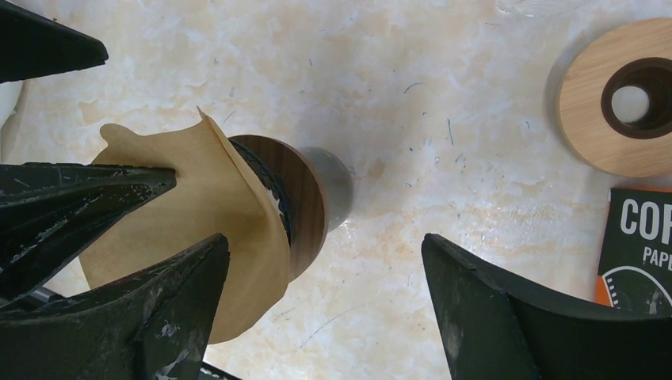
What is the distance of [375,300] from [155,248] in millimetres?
230

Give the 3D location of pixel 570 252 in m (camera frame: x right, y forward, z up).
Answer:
(0.210, 0.304, -0.054)

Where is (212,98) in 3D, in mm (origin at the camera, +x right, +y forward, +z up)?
(-134, 370, 102)

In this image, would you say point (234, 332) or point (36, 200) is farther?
point (234, 332)

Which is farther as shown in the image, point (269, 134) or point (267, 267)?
point (269, 134)

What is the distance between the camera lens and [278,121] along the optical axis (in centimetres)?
35.5

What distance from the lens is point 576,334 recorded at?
0.058m

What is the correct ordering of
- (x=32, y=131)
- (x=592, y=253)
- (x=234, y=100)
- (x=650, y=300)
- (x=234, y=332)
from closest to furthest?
(x=234, y=332) → (x=650, y=300) → (x=592, y=253) → (x=234, y=100) → (x=32, y=131)

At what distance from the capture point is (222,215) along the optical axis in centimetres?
17.4

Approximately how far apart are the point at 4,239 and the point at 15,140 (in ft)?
1.445

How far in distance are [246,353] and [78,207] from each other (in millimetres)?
310

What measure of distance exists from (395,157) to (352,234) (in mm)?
89

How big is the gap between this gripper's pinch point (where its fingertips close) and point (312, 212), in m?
0.058

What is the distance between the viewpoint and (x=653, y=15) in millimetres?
276

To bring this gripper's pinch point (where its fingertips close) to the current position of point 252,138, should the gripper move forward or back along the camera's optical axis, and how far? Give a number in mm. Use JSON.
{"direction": "forward", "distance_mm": 60}

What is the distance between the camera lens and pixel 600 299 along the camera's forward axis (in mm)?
291

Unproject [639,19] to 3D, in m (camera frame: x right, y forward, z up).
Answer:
(0.248, 0.278, 0.142)

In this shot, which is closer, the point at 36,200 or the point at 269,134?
the point at 36,200

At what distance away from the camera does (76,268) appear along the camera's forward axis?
0.435m

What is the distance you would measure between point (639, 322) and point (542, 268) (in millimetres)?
307

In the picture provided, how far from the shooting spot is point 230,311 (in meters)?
0.142

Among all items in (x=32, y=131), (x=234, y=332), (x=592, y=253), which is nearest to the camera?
(x=234, y=332)

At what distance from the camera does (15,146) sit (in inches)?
17.28

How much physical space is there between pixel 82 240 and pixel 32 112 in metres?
0.409

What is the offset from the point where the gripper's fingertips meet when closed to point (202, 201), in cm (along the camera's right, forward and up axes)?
(-6.4, 2.5, 1.6)

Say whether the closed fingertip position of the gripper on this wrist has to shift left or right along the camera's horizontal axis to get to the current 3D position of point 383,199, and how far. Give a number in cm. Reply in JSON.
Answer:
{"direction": "right", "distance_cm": 5.0}

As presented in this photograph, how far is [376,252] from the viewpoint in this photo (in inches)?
13.55
